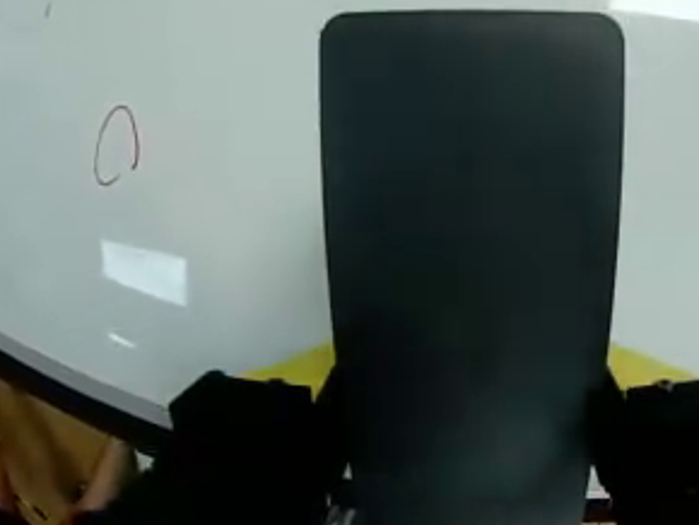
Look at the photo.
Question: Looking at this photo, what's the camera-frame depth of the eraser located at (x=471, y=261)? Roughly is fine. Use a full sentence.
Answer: Looking through the camera, the eraser located at (x=471, y=261) is about 83 mm away.

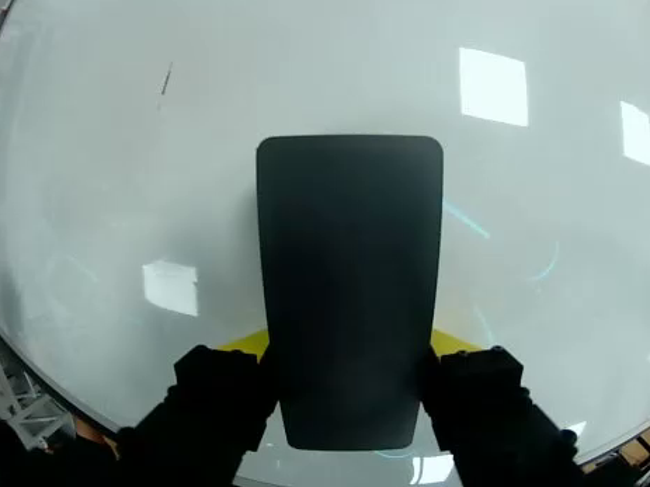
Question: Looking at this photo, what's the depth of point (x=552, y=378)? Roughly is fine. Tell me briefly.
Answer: Looking through the camera, point (x=552, y=378) is about 111 mm away.

